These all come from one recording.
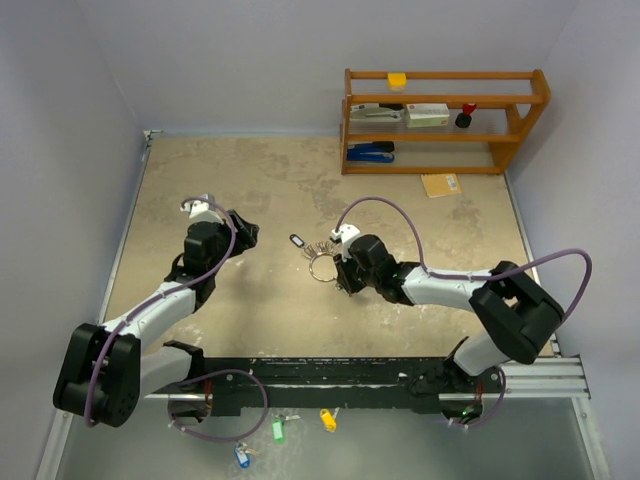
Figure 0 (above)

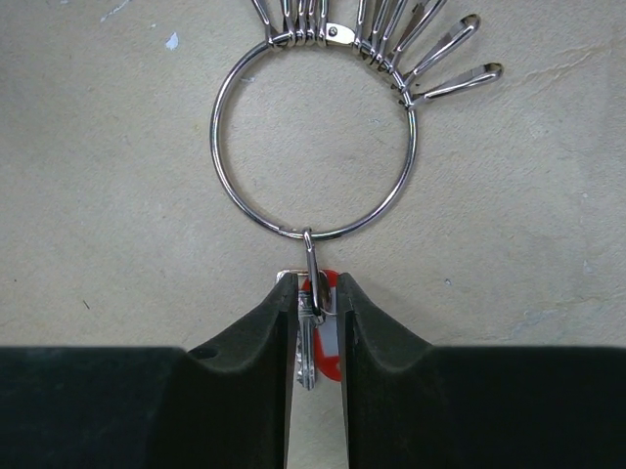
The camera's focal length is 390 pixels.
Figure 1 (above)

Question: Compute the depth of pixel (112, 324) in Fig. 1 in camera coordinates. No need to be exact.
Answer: 0.18m

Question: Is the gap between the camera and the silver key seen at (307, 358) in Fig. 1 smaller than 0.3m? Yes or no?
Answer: yes

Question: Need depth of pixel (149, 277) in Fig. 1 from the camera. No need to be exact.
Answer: 0.17m

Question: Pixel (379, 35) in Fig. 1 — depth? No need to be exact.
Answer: 0.15m

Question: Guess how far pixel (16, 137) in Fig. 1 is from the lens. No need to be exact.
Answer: 0.18m

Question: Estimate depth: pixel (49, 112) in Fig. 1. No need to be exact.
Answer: 0.17m

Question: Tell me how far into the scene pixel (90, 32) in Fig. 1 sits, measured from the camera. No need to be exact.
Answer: 0.17m

